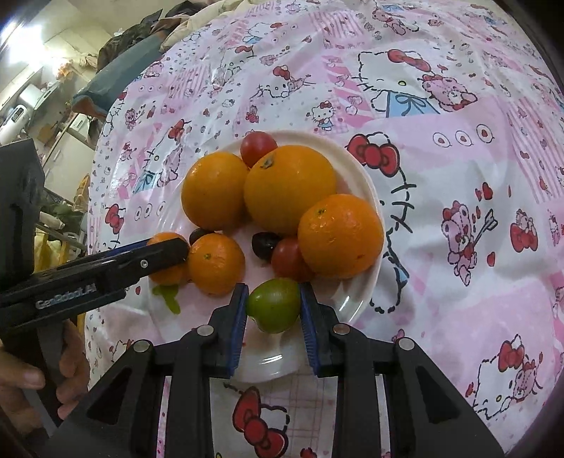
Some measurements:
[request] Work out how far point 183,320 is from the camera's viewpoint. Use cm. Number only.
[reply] 15.2
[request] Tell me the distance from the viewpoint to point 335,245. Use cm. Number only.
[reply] 9.3
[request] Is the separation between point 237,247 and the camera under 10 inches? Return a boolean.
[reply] true
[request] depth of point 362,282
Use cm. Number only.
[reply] 10.3
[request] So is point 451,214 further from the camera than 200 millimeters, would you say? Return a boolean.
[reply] false
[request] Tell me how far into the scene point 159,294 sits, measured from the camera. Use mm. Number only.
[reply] 164
